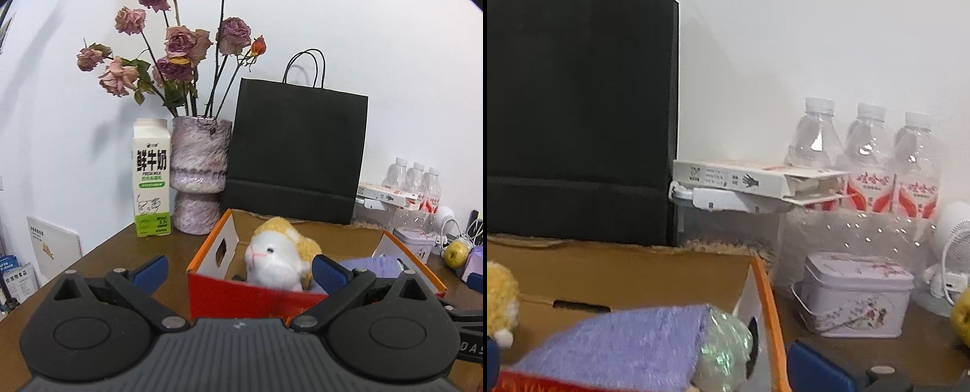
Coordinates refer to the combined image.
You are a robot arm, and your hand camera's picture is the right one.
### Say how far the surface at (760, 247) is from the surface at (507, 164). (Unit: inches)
10.3 in.

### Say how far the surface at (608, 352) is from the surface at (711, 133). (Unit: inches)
12.4 in.

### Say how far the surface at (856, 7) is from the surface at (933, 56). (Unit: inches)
4.5 in.

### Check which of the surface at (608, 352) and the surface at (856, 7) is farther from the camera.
The surface at (856, 7).

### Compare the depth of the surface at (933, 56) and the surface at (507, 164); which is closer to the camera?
The surface at (507, 164).

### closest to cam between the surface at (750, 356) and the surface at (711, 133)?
The surface at (750, 356).

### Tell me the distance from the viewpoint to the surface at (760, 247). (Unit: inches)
16.9 in.

